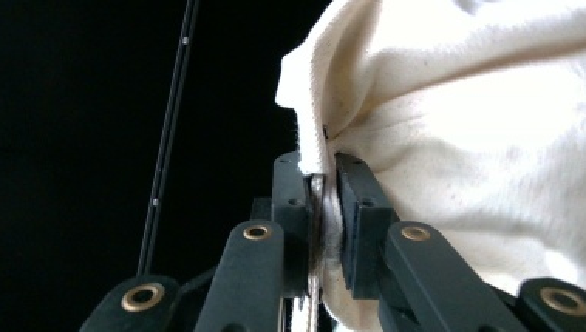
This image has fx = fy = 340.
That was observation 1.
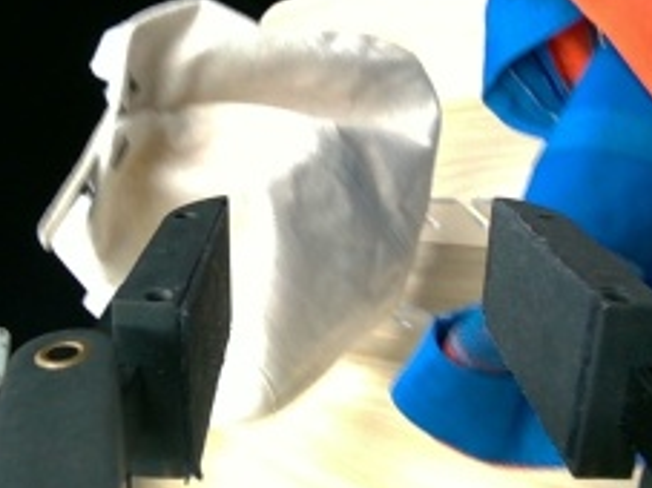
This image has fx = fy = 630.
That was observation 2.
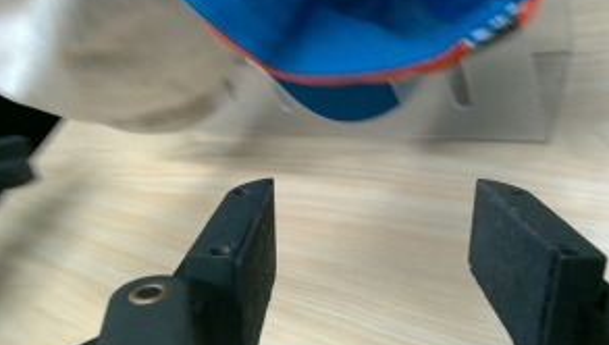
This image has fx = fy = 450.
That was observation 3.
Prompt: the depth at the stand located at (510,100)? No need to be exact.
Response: I'd say 201 millimetres.

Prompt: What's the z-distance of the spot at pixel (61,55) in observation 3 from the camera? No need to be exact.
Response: Roughly 206 millimetres from the viewpoint.

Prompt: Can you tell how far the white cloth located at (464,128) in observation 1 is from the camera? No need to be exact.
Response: Depth: 138 millimetres.

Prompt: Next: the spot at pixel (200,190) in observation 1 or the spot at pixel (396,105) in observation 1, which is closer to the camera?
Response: That's the spot at pixel (396,105) in observation 1.

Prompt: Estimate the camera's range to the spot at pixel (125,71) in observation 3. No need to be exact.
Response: The camera is 231 millimetres from the spot at pixel (125,71) in observation 3.

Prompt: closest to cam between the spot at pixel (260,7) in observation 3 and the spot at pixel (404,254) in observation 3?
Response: The spot at pixel (260,7) in observation 3 is nearer the lens.

